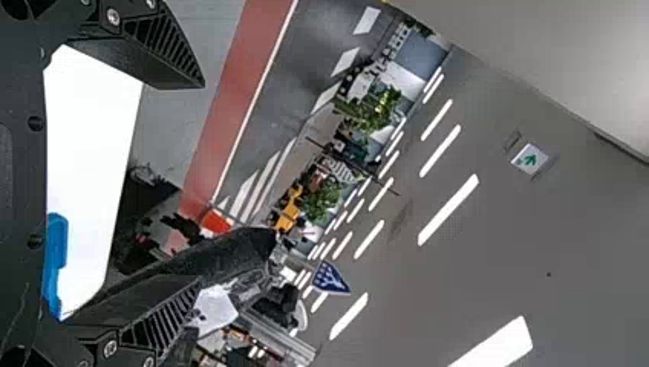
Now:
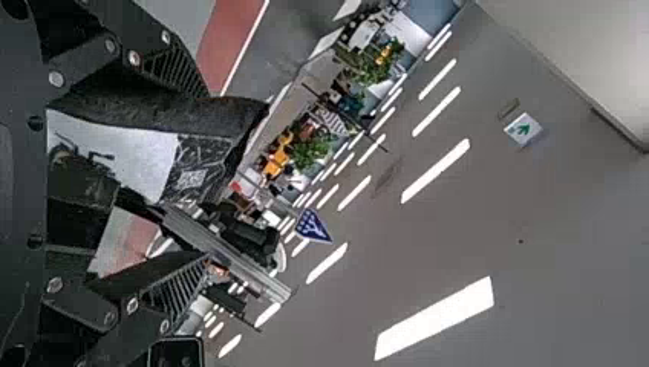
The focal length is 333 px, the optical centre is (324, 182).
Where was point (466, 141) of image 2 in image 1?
[474, 176]
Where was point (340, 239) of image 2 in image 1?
[360, 289]
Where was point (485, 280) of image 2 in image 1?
[518, 321]
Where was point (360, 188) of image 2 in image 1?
[374, 234]
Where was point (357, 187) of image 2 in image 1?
[371, 233]
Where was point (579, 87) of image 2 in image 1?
[577, 116]
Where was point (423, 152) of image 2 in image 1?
[433, 191]
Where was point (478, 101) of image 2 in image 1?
[480, 137]
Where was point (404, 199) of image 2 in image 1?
[421, 240]
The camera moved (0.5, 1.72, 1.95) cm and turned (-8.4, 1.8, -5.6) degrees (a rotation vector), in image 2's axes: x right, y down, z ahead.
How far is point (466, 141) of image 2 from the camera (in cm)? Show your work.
Same point in image 1: (474, 176)
Lens distortion: small
Without the rotation = (474, 176) rotated by (8.4, -1.8, 5.6) degrees = (465, 141)
Shift in x = 465 - 466 = -1 px, too small to triangulate
Depth by eye ≈ 433.1 cm
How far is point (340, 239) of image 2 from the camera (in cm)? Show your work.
Same point in image 1: (360, 289)
Lens distortion: small
Without the rotation = (360, 289) rotated by (8.4, -1.8, 5.6) degrees = (340, 239)
Shift in x = 340 - 340 = 0 px, too small to triangulate
Depth by eye ≈ 628.3 cm
